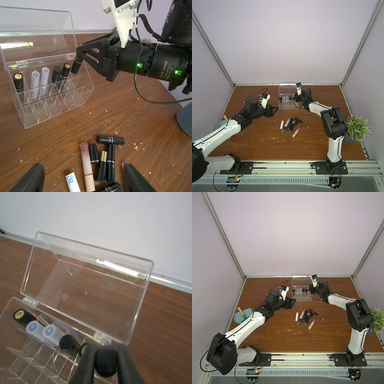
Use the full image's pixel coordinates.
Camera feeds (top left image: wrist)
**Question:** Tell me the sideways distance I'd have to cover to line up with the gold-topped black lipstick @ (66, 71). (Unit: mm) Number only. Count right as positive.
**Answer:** -40

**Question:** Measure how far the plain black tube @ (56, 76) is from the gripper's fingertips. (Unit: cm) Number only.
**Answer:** 24.3

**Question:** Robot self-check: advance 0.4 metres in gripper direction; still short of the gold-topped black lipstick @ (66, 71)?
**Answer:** No

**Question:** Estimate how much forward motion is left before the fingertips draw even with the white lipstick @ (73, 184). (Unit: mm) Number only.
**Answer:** 84

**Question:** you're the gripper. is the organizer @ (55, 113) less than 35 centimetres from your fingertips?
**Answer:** Yes

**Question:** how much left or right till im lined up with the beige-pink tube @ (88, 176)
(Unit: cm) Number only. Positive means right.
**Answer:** +1.3

